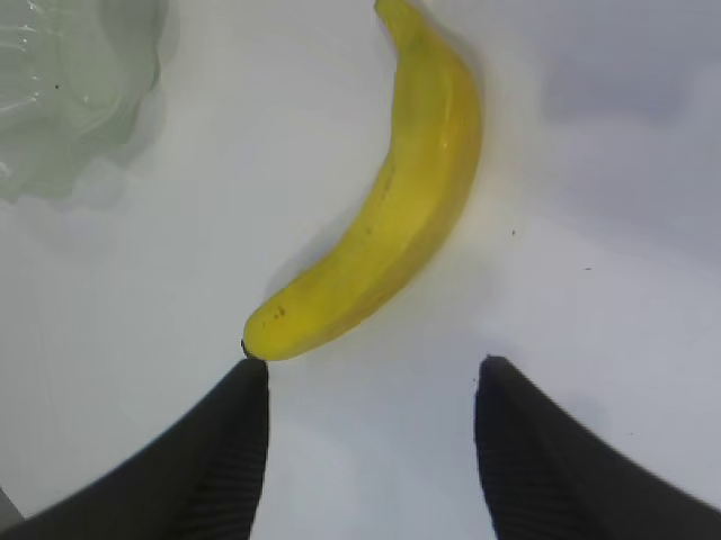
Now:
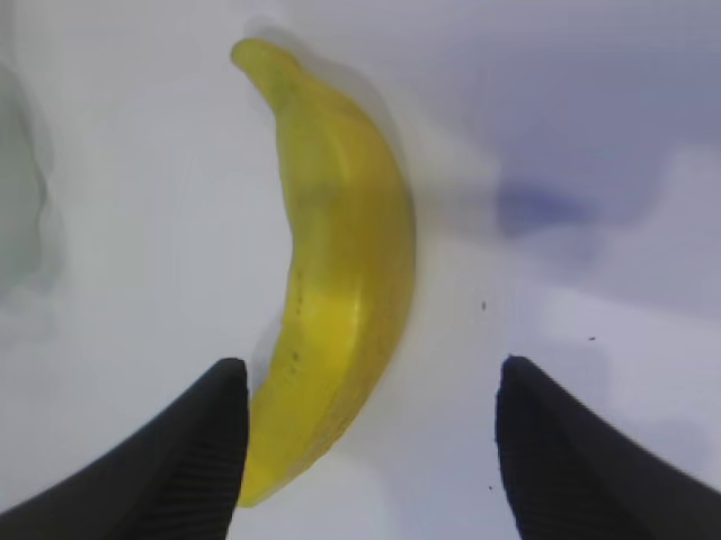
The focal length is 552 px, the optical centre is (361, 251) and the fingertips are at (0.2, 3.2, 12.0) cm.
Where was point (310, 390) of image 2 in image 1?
[372, 259]
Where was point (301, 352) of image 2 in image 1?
[374, 229]
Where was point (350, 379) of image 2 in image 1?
[404, 259]
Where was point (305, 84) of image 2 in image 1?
[430, 37]
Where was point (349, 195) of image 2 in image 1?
[445, 130]
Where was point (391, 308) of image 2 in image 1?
[446, 217]
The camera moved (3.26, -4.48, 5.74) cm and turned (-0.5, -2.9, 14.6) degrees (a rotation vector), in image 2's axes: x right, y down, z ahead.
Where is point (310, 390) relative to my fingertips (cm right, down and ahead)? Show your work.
In image 1: (372, 259)
Lens distortion: small
With the camera's turn undone = (372, 259) rotated by (0.5, 2.9, -14.6) degrees = (401, 248)
Parallax in y = 248 - 390 = -142 px
Pixels from centre = 248 - 251 = -3 px
Depth = (focal length × move down - pixels from centre × move ahead) / parallax = (552 × (-4.48) - (-3) × 5.74) / (-142) = (-2472.96 - (-17.22)) / (-142) = -2455.74 / (-142) = 17.3 cm
Right of the camera = (x - centre x) × depth / focal length = (310 - 361) × 17.3 / 552 = -1.6 cm
Down from the camera = (y - centre y) × depth / focal length = (390 - 251) × 17.3 / 552 = 4.4 cm
Offset = (right, down, depth) - fingertips = (-1.6, 4.4, 17.3) - (0.2, 3.2, 12.0) = (-1.8, 1.2, 5.3) cm
Would closing now pinch that exact spot? no
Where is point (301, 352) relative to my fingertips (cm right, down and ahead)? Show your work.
In image 1: (374, 229)
Lens distortion: small
With the camera's turn undone = (374, 229) rotated by (0.5, 2.9, -14.6) degrees = (395, 218)
Parallax in y = 218 - 352 = -134 px
Pixels from centre = 218 - 251 = -33 px
Depth = (focal length × move down - pixels from centre × move ahead) / parallax = (552 × (-4.48) - (-33) × 5.74) / (-134) = (-2472.96 - (-189.42)) / (-134) = -2283.54 / (-134) = 17.0 cm
Right of the camera = (x - centre x) × depth / focal length = (301 - 361) × 17.0 / 552 = -1.8 cm
Down from the camera = (y - centre y) × depth / focal length = (352 - 251) × 17.0 / 552 = 3.1 cm
Offset = (right, down, depth) - fingertips = (-1.8, 3.1, 17.0) - (0.2, 3.2, 12.0) = (-2.0, -0.1, 5.0) cm
Would closing now pinch that exact spot? no
